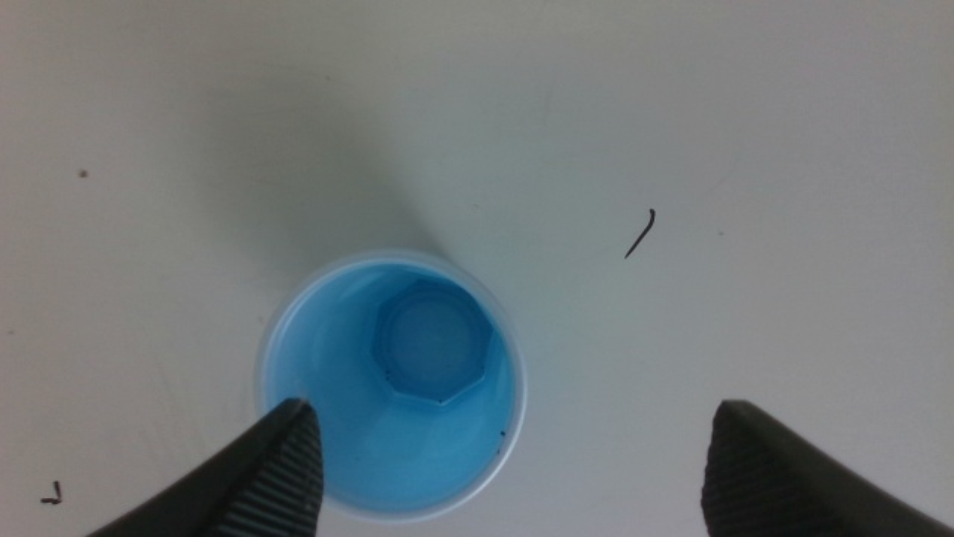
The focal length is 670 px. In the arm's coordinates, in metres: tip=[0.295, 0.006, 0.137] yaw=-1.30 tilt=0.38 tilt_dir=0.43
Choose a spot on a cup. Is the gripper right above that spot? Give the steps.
Cup: at (395, 390)
Going straight down, the gripper lands at: (515, 371)
Gap right in the picture ≈ -0.045 m
Gap up in the picture ≈ -0.008 m
Picture right, in the arm's axes = (cos(yaw), sin(yaw)) = (cos(-1.30), sin(-1.30)) = (0.267, -0.964)
Picture up, in the arm's axes = (-sin(yaw), cos(yaw)) = (0.964, 0.267)
Move = gap right × picture right + gap up × picture up = -0.045 × (0.267, -0.964) + (-0.008) × (0.964, 0.267) = (-0.020, 0.041) m
Goal = tip + move = (0.295, 0.006) + (-0.020, 0.041) = (0.275, 0.047) m
Length of the move = √((-0.020)² + 0.041²) = 0.046 m
Lined up (within 0.02 m)? 0.046 ≥ 0.02, so no
